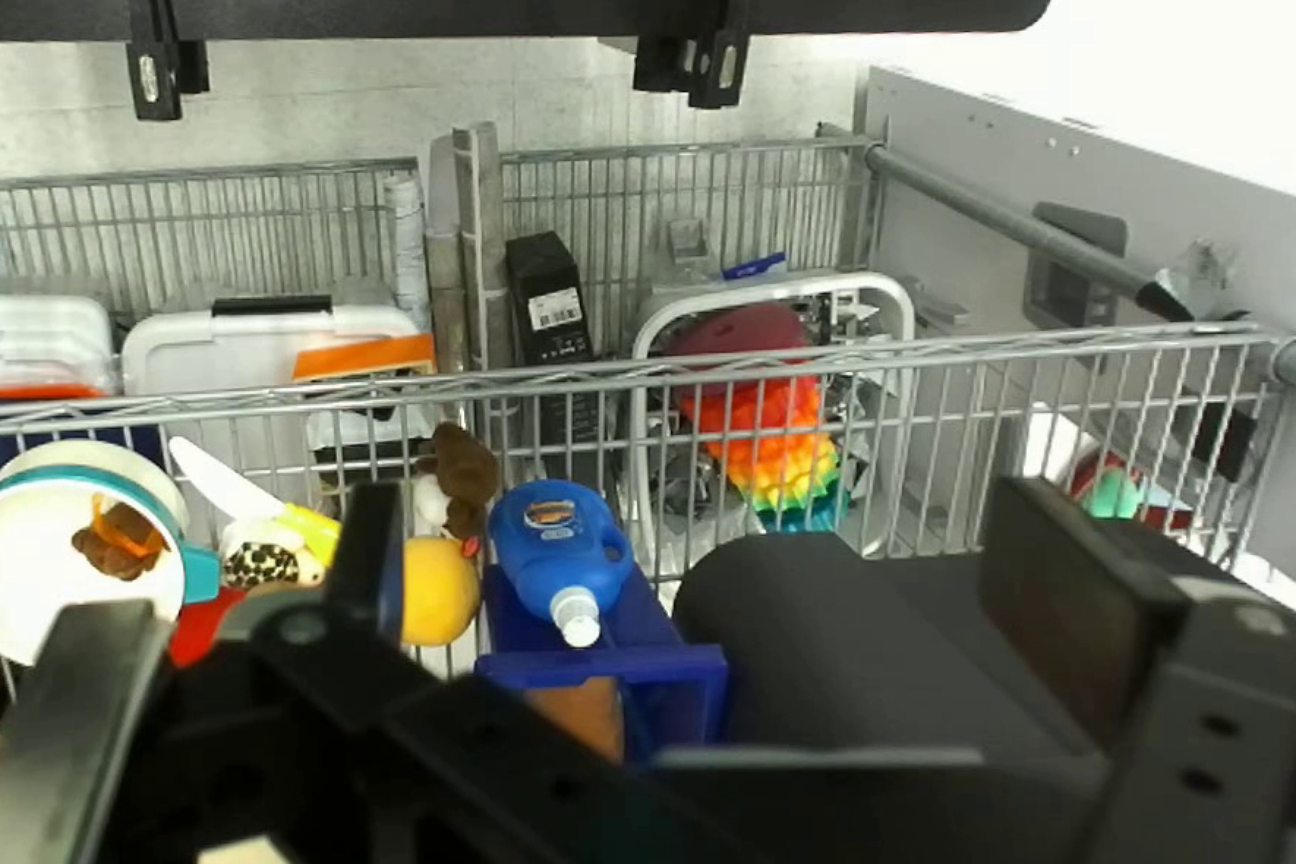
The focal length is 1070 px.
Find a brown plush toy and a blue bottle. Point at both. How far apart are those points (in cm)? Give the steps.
Brown plush toy: at (459, 482), depth ≈ 62.2 cm
Blue bottle: at (563, 551), depth ≈ 59.6 cm
Gap across the image ≈ 6.9 cm
Depth gap = 62.2 - 59.6 = 2.6 cm
Distance = sqrt(gap across the image^2 + depth gap^2) = sqrt(6.9^2 + 2.6^2) = 7.4 cm
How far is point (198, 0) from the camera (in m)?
0.493
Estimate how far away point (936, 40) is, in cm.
123.4
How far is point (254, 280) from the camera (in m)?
1.249
